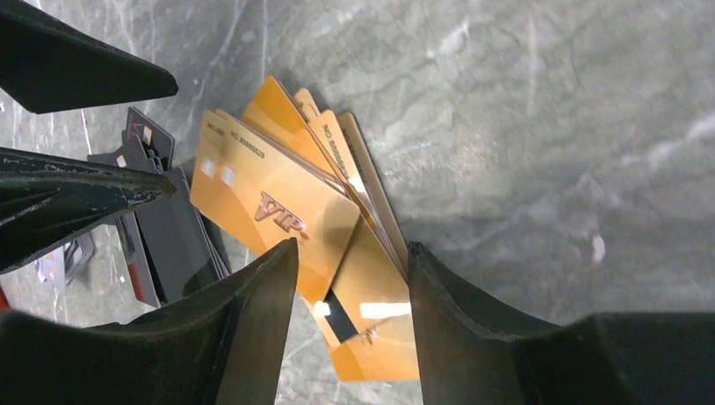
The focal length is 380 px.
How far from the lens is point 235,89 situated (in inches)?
7.79

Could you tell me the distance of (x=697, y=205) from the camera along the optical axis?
10.2 centimetres

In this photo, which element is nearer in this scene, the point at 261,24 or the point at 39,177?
the point at 39,177

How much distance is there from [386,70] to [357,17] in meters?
0.026

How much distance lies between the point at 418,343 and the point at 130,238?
0.735ft

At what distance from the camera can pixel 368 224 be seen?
0.152 metres

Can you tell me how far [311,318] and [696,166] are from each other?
16.4cm

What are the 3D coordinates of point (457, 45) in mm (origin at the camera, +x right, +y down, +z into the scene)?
(35, -55, 131)

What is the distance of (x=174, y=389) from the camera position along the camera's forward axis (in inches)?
2.25

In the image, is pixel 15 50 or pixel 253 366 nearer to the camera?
pixel 253 366

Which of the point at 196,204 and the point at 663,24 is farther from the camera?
the point at 196,204

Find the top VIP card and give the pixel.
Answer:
(268,203)

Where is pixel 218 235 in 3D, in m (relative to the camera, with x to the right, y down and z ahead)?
(-0.082, 0.019, 0.225)

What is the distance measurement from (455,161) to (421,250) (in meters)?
0.035

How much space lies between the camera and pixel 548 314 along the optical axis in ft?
0.420

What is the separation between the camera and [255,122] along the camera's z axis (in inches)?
7.12

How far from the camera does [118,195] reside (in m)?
0.162

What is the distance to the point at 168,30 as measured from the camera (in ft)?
0.727
